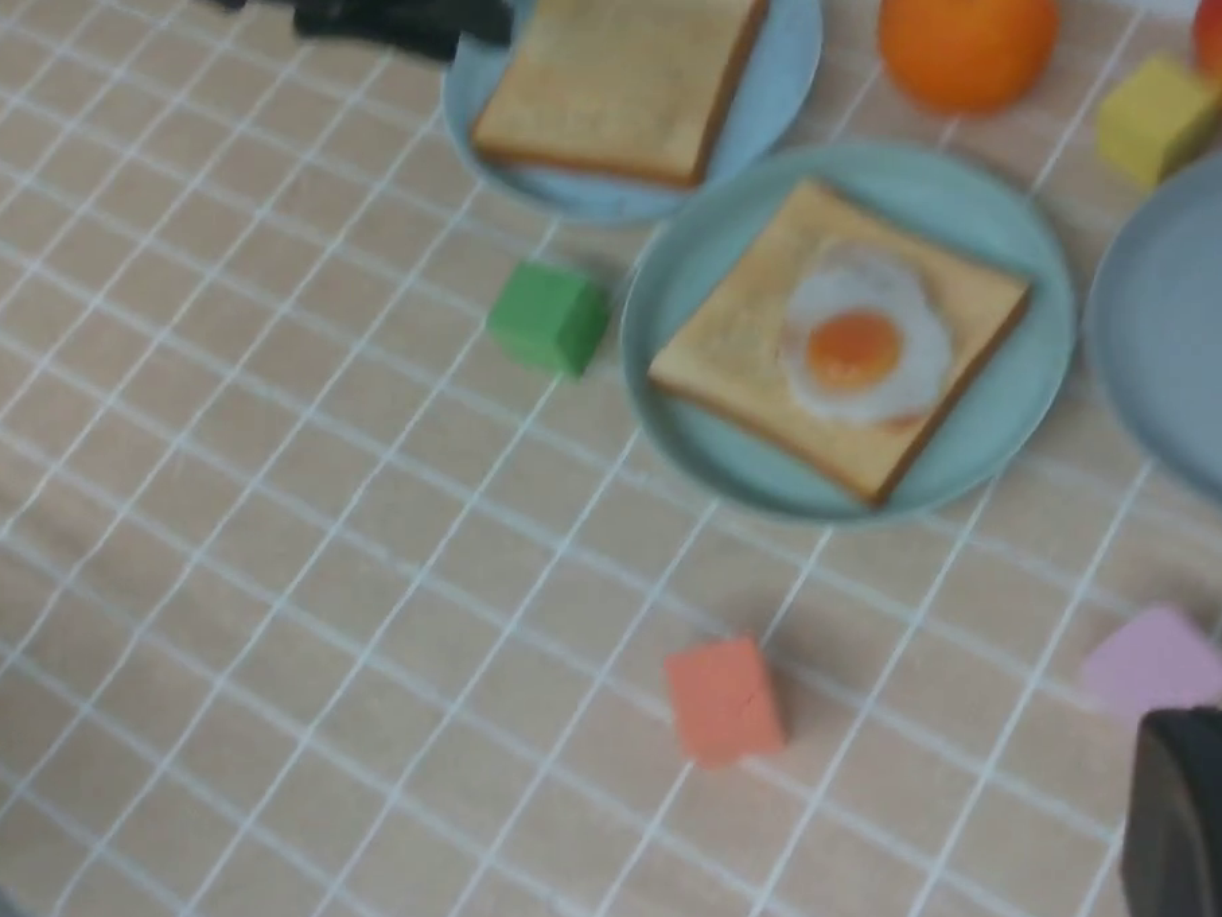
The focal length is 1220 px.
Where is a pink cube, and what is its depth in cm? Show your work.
Position in the image: (1158, 668)
Edge pixels: (1116, 715), (1200, 632)
Span in pixels = √((1200 - 1116)² + (715 - 632)²) = 118 px
True span ≈ 4.0 cm
Depth = focal length · true span / span in pixels = 1220 · 4.0 / 118 = 41.4 cm
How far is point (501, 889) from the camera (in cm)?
45.4
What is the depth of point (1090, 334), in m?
0.480
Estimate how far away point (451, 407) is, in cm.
54.5
